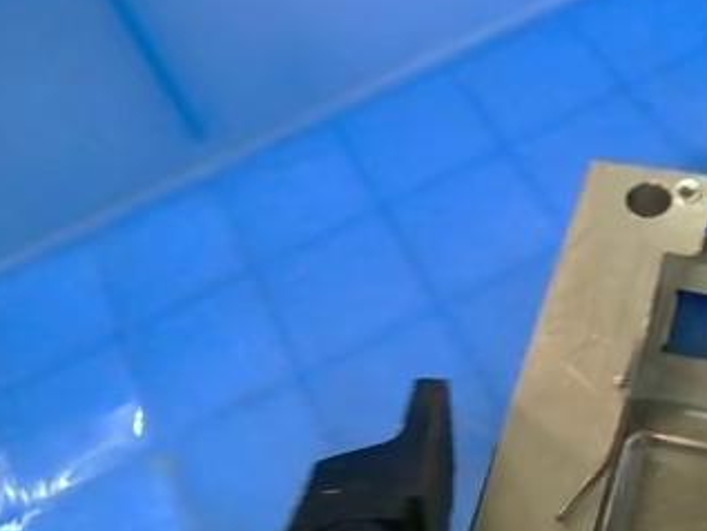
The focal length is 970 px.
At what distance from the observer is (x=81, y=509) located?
0.25 metres

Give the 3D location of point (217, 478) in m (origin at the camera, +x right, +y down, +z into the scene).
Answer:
(-0.032, 0.053, 0.244)

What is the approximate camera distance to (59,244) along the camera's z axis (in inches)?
12.21

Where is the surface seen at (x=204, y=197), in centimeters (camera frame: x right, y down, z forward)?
(-4.2, -1.9, 30.5)

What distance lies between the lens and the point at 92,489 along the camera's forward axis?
25.4 cm

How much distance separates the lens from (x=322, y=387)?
9.89 inches

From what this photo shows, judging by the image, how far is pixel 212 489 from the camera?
243mm

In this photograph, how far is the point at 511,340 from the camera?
24.3cm

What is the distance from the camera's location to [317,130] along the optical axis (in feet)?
1.01

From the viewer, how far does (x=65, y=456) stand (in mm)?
263

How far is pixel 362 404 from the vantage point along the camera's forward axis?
0.24 meters
